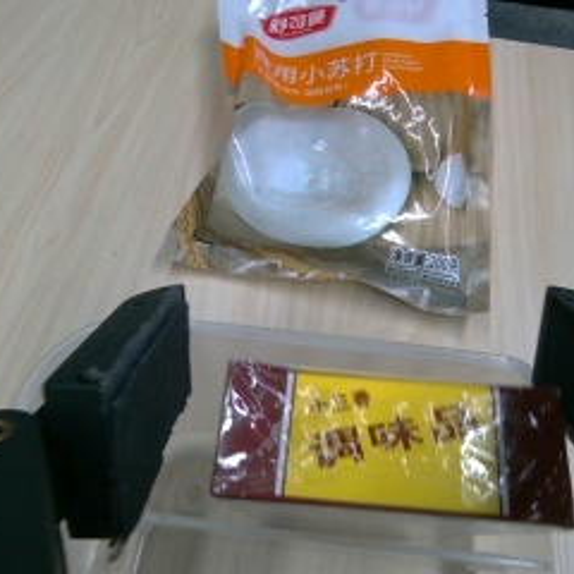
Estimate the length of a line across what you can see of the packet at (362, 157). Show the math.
Actual size: about 12.9 cm
Endpoints: (221, 157), (486, 157)
Apparent size = 486 - 221 = 265 px
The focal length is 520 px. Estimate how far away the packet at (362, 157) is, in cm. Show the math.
Distance = focal length * actual size / apparent size = 520 * 12.9 / 265 = 25.3 cm
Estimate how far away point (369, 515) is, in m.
0.09
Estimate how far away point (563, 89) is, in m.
0.32
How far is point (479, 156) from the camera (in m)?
0.26
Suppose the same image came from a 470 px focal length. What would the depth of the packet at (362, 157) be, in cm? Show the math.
Distance = focal length * actual size / apparent size = 470 * 12.9 / 265 = 22.9 cm
